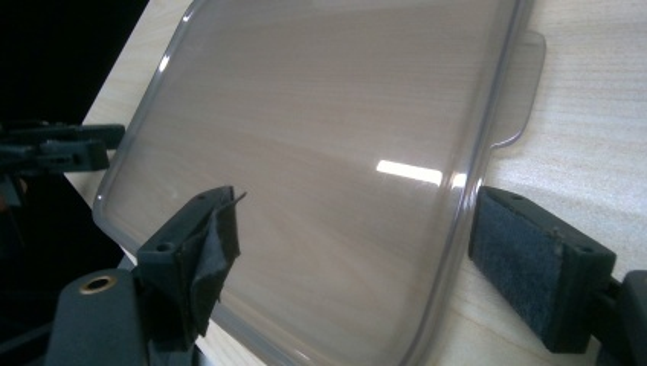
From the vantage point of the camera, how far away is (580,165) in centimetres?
9.7

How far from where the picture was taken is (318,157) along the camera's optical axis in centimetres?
16.3

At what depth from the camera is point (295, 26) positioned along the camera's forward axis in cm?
21.0

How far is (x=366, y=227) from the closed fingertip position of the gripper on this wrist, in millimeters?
26

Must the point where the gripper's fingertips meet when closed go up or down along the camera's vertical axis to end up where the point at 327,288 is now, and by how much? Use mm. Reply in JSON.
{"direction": "down", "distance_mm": 37}

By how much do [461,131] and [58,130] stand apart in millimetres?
326

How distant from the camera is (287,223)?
0.528 ft

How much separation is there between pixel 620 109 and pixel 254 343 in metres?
0.16

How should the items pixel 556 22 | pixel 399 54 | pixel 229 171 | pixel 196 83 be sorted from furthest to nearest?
pixel 196 83, pixel 229 171, pixel 399 54, pixel 556 22

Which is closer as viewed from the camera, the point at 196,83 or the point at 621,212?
the point at 621,212

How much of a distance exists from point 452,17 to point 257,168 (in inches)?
4.78

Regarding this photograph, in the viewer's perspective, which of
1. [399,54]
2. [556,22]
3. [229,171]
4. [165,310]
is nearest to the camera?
[165,310]

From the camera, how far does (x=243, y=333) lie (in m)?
0.16

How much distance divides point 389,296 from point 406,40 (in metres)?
0.11

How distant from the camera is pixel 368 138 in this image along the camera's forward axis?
148 millimetres

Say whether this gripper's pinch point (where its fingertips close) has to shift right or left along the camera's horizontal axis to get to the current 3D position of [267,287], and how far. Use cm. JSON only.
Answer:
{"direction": "left", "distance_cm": 3.5}

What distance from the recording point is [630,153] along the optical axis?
0.299 feet

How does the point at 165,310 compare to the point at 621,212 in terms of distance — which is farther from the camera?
the point at 621,212

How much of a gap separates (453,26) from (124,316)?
0.492 feet

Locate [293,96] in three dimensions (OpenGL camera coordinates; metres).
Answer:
(-0.017, 0.049, -0.189)

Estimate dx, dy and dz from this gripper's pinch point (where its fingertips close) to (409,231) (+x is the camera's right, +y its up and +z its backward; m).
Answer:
(0.023, -0.011, -0.010)

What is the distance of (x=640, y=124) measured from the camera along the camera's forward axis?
0.09 metres

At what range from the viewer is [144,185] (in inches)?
10.61

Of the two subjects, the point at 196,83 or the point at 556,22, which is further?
the point at 196,83

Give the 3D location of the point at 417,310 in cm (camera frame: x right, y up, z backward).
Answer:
(3.2, -4.3, -11.2)

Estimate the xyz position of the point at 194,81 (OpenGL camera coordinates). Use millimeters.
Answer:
(-106, 84, -274)

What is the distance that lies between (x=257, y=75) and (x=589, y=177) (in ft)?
0.61
